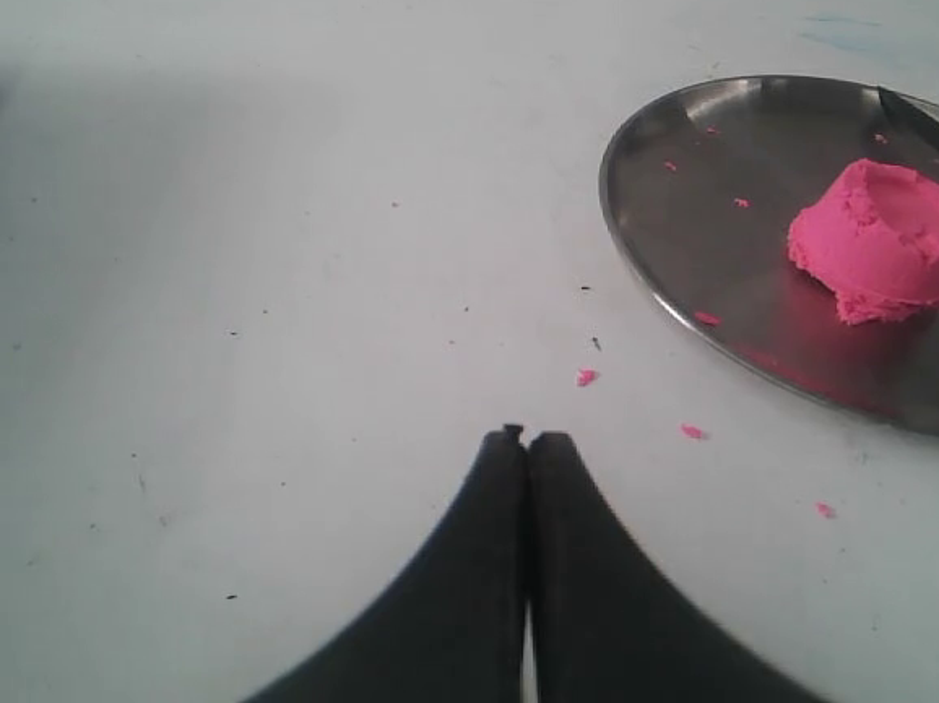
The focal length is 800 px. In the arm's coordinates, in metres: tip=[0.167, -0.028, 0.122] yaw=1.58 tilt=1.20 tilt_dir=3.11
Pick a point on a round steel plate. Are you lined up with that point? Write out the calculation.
Round steel plate: pixel (699, 200)
Where the gripper would land if it went straight down: below the image
Offset right in the image ≈ 0.104 m
Offset up in the image ≈ 0.256 m
Image right, in the arm's axes = (cos(yaw), sin(yaw)) = (cos(1.58), sin(1.58)) = (-0.009, 1.000)
Image up, in the arm's axes = (-sin(yaw), cos(yaw)) = (-1.000, -0.009)
Move = offset right × image right + offset up × image up = 0.104 × (-0.009, 1.000) + 0.256 × (-1.000, -0.009) = (-0.257, 0.102) m
Target = tip + move = (0.167, -0.028) + (-0.257, 0.102) = (-0.090, 0.074) m
Distance to move = √((-0.257)² + 0.102²) = 0.277 m
Lined up (within 0.02 m)? 0.277 ≥ 0.02, so no
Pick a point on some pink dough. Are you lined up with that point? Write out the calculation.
Pink dough: pixel (886, 237)
Where the gripper would land if it went straight down: below the image
Offset right in the image ≈ 0.160 m
Offset up in the image ≈ 0.189 m
Image right, in the arm's axes = (cos(yaw), sin(yaw)) = (cos(1.58), sin(1.58)) = (-0.009, 1.000)
Image up, in the arm's axes = (-sin(yaw), cos(yaw)) = (-1.000, -0.009)
Move = offset right × image right + offset up × image up = 0.160 × (-0.009, 1.000) + 0.189 × (-1.000, -0.009) = (-0.190, 0.158) m
Target = tip + move = (0.167, -0.028) + (-0.190, 0.158) = (-0.023, 0.130) m
Distance to move = √((-0.190)² + 0.158²) = 0.247 m
Lined up (within 0.02 m)? 0.247 ≥ 0.02, so no
